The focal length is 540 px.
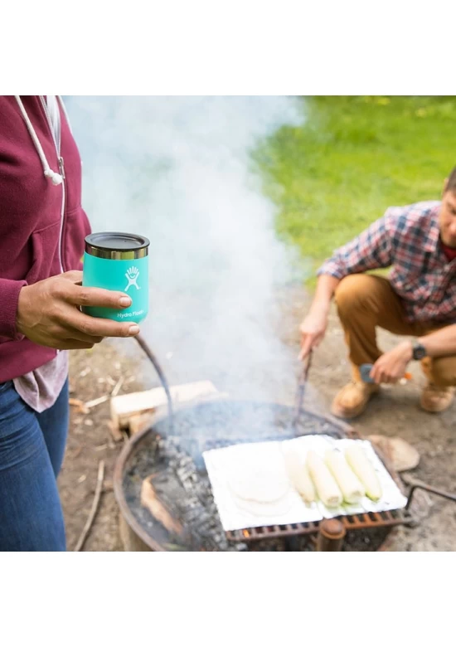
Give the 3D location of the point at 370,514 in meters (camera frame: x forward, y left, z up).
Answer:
(2.11, -0.56, -0.75)

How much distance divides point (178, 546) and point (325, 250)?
3325mm

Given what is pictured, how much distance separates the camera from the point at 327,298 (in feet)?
9.55

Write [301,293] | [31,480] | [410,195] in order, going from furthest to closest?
1. [410,195]
2. [301,293]
3. [31,480]

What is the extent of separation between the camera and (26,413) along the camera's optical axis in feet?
4.47

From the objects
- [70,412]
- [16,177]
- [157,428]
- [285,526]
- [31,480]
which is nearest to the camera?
[16,177]

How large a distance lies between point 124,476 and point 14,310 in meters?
1.38

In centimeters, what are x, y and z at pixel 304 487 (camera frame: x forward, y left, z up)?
(211, -30, -64)

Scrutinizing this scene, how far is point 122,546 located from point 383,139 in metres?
5.64

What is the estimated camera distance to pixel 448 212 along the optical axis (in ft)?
8.57

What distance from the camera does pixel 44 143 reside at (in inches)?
49.2

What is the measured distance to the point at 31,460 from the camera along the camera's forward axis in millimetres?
1368

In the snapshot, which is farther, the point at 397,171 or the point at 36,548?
the point at 397,171

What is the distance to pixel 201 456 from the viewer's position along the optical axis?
2.38 m

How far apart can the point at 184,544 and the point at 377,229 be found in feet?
6.22

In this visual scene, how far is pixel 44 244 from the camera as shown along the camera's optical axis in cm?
129

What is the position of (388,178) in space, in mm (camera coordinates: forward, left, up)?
(5906, -1764, 1591)

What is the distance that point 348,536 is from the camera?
2252 mm

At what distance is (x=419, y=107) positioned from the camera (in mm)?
6566

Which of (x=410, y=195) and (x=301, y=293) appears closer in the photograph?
(x=301, y=293)

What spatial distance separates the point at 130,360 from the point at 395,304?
65.8 inches

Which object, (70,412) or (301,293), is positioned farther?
(301,293)

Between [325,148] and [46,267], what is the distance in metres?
5.34
